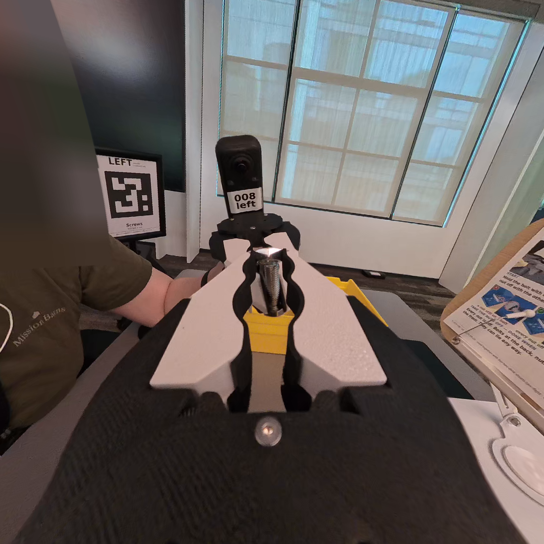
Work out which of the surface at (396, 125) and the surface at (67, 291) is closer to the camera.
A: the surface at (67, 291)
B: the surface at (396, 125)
A: the surface at (67, 291)
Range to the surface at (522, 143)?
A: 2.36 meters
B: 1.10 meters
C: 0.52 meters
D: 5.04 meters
A: 2.36 meters
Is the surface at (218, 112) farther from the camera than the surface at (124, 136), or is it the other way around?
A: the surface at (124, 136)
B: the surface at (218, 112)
B: the surface at (218, 112)
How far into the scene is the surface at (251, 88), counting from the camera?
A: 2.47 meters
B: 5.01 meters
A: 2.47 meters
